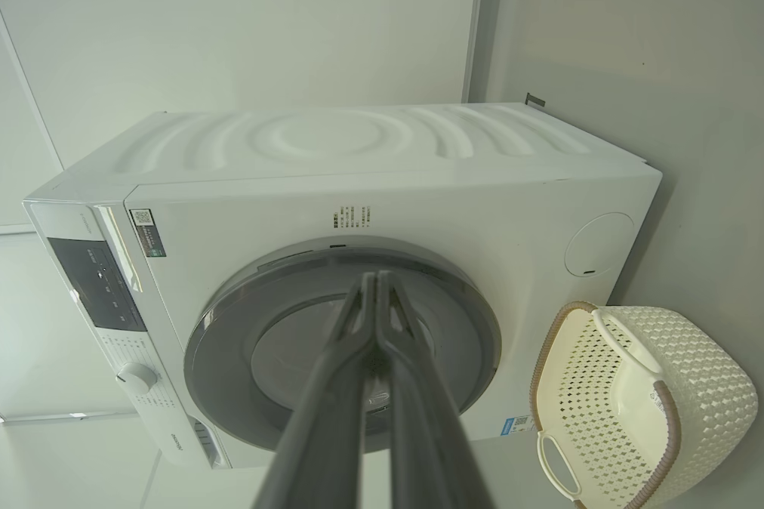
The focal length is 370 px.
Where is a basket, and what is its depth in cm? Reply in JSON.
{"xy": [651, 419], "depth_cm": 55.4}
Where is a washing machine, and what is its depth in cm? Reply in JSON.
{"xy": [215, 224], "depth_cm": 42.5}
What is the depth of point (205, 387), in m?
0.512
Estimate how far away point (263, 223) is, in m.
0.435
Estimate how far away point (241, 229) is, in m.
0.434
